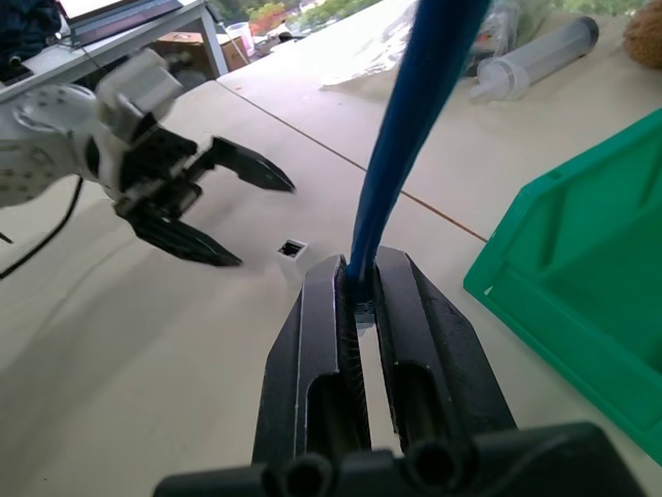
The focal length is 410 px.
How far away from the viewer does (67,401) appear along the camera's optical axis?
26.6 cm

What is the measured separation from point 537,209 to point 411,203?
146mm

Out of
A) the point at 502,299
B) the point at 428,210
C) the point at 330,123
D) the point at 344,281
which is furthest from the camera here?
the point at 330,123

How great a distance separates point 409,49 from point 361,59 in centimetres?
58.1

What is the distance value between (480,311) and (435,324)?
199mm

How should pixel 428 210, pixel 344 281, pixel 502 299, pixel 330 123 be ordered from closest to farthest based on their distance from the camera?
pixel 344 281 → pixel 502 299 → pixel 428 210 → pixel 330 123

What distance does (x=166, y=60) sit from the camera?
0.257 metres

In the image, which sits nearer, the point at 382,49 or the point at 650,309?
the point at 650,309

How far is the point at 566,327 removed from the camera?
0.638 ft

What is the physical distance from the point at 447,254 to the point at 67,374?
279 mm

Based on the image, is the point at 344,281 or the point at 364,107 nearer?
the point at 344,281

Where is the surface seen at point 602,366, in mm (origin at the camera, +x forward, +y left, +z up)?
(184, -127, -54)

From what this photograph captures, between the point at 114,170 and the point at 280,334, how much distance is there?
25.7 centimetres

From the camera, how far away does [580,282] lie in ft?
0.800

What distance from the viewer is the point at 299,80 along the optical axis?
0.556m

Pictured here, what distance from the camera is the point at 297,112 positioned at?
1.613 feet

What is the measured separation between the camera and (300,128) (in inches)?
18.03

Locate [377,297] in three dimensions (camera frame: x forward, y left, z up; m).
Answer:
(0.077, -0.010, -0.009)

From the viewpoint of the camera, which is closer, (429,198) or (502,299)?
(502,299)

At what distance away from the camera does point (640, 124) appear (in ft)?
0.694

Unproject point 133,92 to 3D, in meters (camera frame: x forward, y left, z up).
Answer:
(0.237, 0.112, 0.091)

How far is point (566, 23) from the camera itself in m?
0.495

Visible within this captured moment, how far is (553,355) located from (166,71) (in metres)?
0.272
